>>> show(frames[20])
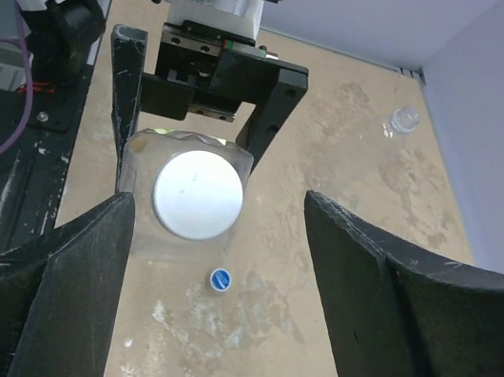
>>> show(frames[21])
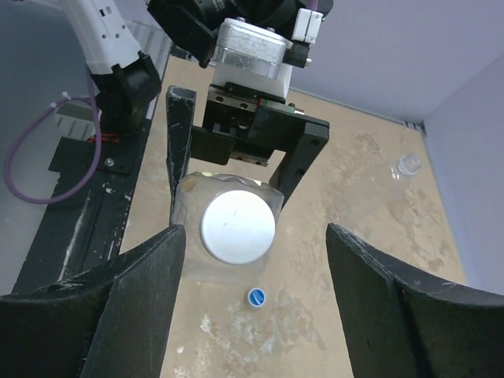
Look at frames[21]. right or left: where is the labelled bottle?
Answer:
right
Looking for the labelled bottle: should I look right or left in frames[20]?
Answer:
right
